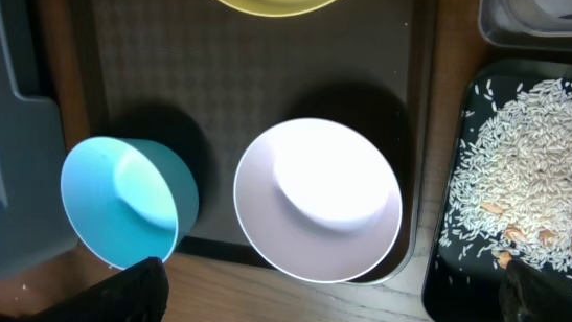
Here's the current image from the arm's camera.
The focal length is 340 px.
Q: I'm teleoperating. How do I nudge the gripper in its own frame to get to the black tray at column 461, row 303? A rough figure will do. Answer in a sentence.
A: Relative to the jaws and in their own frame, the black tray at column 461, row 303 is 10 centimeters right, 14 centimeters down and 12 centimeters forward.
Q: How far off is the light-blue bowl at column 129, row 189 from whoever took this picture? A rough figure will do. Answer in a sentence.
A: The depth of the light-blue bowl at column 129, row 189 is 33 centimeters.
Q: Tell me the sideways offset of the light-blue bowl at column 129, row 189 relative to the end effector. A rough figure will do. Answer in a sentence.
A: The TCP must translate sideways to align with the light-blue bowl at column 129, row 189, by 20 centimeters left.
Q: How much more forward travel do the fingers need to be level with the white bowl at column 319, row 200? A rough figure will do. Answer in a sentence.
A: In the pointing direction, the distance still to close between the jaws and the white bowl at column 319, row 200 is 17 centimeters.
Q: So if I just push forward from here, do I pass within 5 centimeters of the white bowl at column 319, row 200? (yes/no)
A: No
